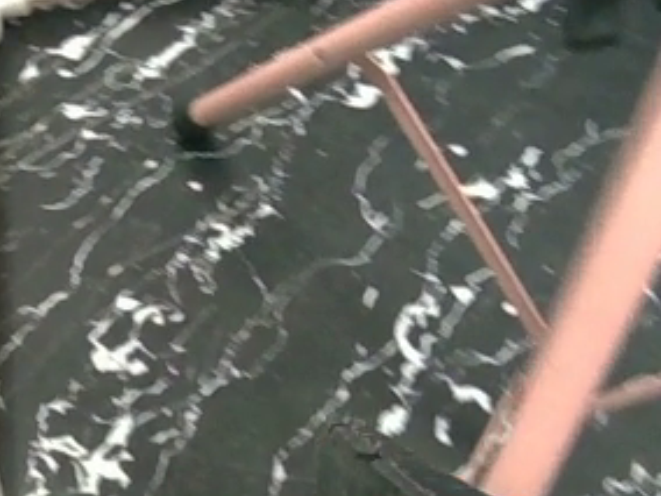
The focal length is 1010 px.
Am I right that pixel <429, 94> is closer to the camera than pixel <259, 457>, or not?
nope
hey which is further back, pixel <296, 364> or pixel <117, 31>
pixel <117, 31>
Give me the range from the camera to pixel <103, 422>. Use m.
0.420 m
